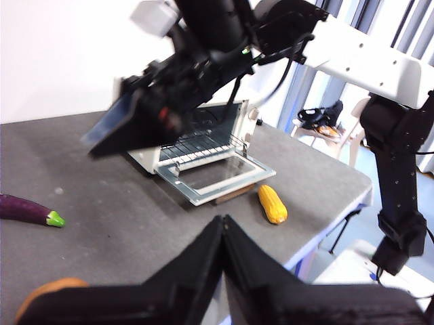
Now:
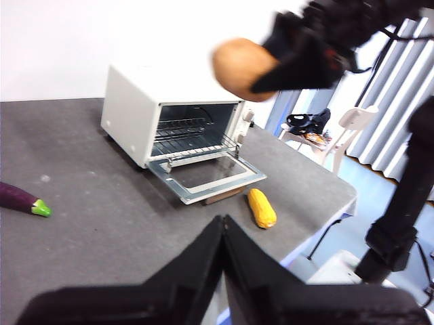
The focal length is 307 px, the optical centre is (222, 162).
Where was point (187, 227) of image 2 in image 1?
[198, 227]
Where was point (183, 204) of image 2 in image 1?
[193, 205]
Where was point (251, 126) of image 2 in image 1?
[258, 124]
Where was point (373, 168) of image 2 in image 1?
hidden
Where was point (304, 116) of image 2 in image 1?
[315, 110]
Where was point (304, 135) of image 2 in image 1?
[317, 129]
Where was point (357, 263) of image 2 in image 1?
[373, 252]
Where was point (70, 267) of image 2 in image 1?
[86, 274]
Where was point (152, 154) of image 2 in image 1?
[160, 160]
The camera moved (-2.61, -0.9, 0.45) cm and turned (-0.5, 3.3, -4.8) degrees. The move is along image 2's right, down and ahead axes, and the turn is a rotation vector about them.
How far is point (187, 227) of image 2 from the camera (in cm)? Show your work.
Match in image 1: (198, 227)
Lens distortion: small
With the camera's turn undone = (198, 227) rotated by (0.5, -3.3, 4.8) degrees = (175, 222)
Disparity in x = 175 - 187 = -12 px
Pixels from centre = 175 - 222 = -47 px
Depth = (focal length * move right - pixels from centre * move ahead) / disparity = (307 * (-2.61) - (-47) * 0.45) / (-12) = (-801.27 - (-21.15)) / (-12) = -780.12 / (-12) = 65.0 cm
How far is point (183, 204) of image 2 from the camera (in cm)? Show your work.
Match in image 1: (193, 205)
Lens distortion: small
With the camera's turn undone = (193, 205) rotated by (0.5, -3.3, 4.8) degrees = (172, 199)
Disparity in x = 172 - 183 = -11 px
Pixels from centre = 172 - 222 = -50 px
Depth = (focal length * move right - pixels from centre * move ahead) / disparity = (307 * (-2.61) - (-50) * 0.45) / (-11) = (-801.27 - (-22.5)) / (-11) = -778.77 / (-11) = 70.8 cm
